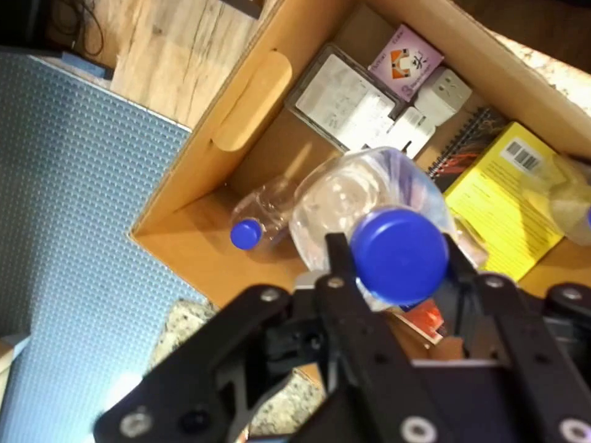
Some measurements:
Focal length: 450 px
Prompt: how far apart the point at 577,20 and the point at 138,353
(Unit: feet)
Response: Approximately 6.5 ft

Prompt: How far does the point at 55,395 lie from the point of view of this shot in feet?
Response: Approximately 7.0 ft

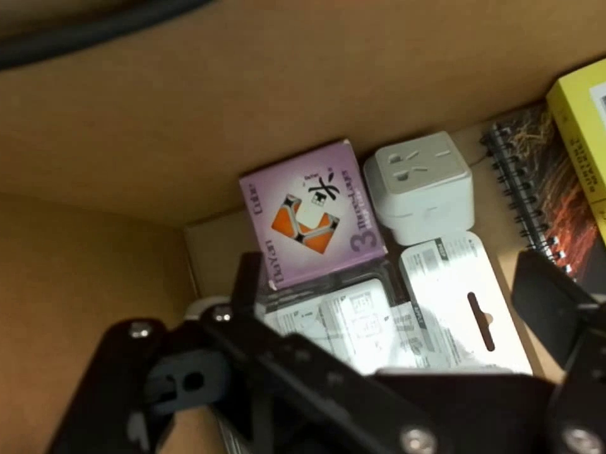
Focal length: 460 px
Prompt: how far apart the point at 533,182 and the point at 471,278
(Unit: feet)
Response: Approximately 0.2 ft

Prompt: How far does the point at 533,182 lie from the point of view of this shot in feet?
Response: Approximately 0.9 ft

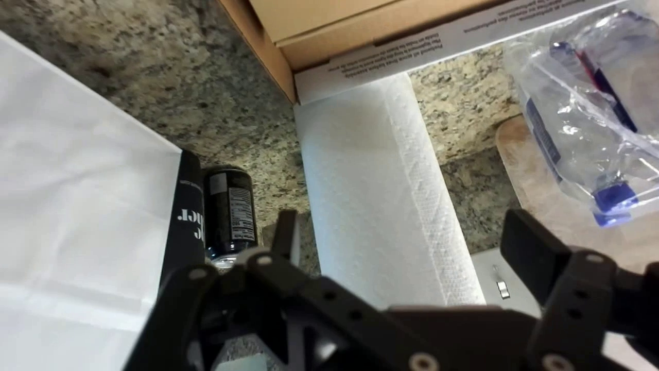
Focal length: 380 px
Prompt: how far apart the point at 619,48 and the point at 206,283
(Unit: feet)
Response: Approximately 1.5 ft

Prompt: How far does the point at 148,17 lie from the point of view of this shot in feet?
Response: Approximately 0.9 ft

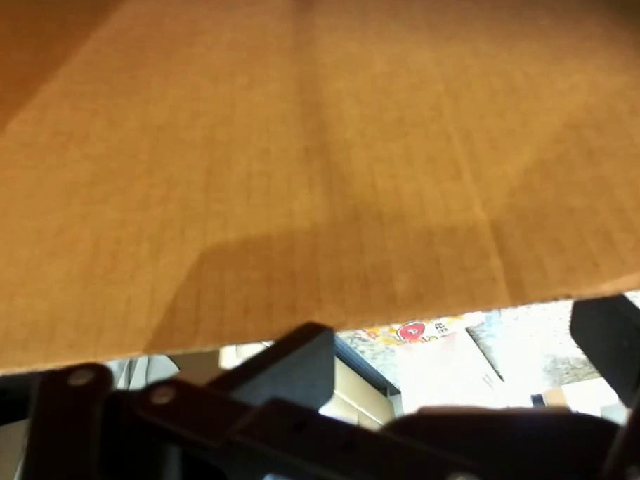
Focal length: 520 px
Prompt: how far apart the point at 337,325 and the point at 589,110
(Unit: feet)
Response: Approximately 0.4 ft

Prompt: How far does the point at 412,347 lie from the point of view of this shot in feet?
Response: Approximately 1.5 ft

